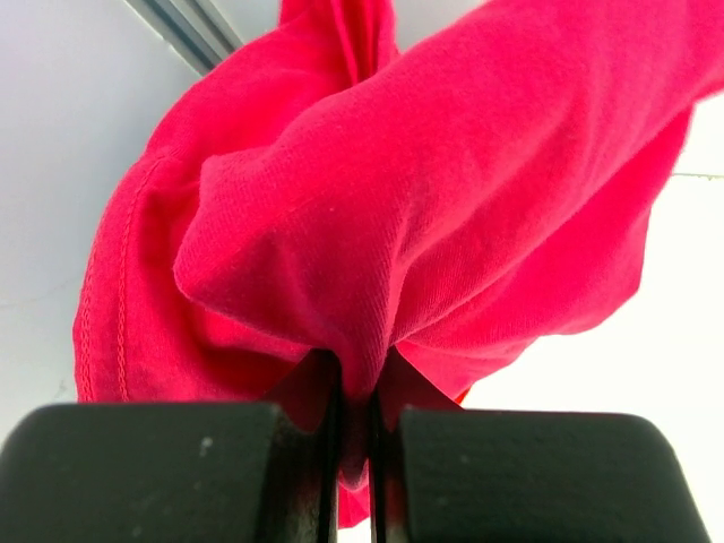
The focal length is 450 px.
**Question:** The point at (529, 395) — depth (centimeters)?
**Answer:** Roughly 38.5 centimeters.

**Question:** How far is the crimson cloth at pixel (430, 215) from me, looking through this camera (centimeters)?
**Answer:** Roughly 9.9 centimeters.

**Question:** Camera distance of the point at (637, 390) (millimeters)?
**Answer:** Roughly 365 millimeters.

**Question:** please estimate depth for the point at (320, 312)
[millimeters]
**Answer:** Roughly 95 millimeters.

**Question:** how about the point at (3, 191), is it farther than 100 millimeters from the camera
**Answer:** Yep.

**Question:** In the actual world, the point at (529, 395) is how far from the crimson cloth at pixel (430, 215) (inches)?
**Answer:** Roughly 13.2 inches.

